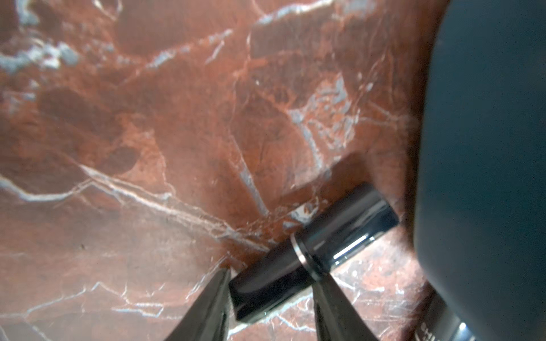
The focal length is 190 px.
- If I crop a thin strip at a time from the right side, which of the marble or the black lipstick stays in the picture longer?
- the marble
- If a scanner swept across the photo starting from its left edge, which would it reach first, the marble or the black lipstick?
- the marble
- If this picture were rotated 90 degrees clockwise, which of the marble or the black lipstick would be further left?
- the black lipstick
